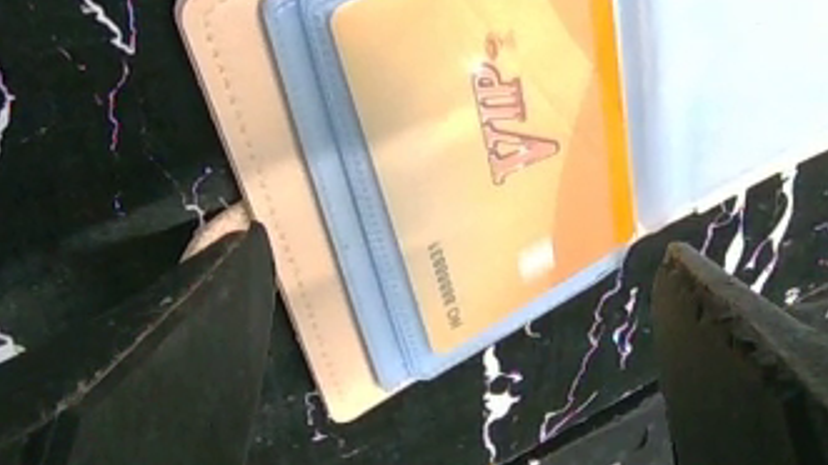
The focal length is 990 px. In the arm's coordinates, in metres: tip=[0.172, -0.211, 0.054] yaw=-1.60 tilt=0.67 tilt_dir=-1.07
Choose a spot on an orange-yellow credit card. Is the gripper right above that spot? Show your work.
Orange-yellow credit card: at (479, 58)
Going straight down, the gripper lands at: (356, 156)
Gap right in the image ~ 0.024 m
Gap up in the image ~ 0.013 m
Image right, in the arm's axes = (cos(yaw), sin(yaw)) = (cos(-1.60), sin(-1.60)) = (-0.029, -1.000)
Image up, in the arm's axes = (-sin(yaw), cos(yaw)) = (1.000, -0.029)
Move = gap right * image right + gap up * image up = 0.024 * (-0.029, -1.000) + 0.013 * (1.000, -0.029) = (0.012, -0.024) m
New position = tip + move = (0.172, -0.211) + (0.012, -0.024) = (0.184, -0.235) m
Distance to move = sqrt(0.012**2 + (-0.024)**2) = 0.027 m
Lined up (within 0.02 m)? 0.027 >= 0.02, so no
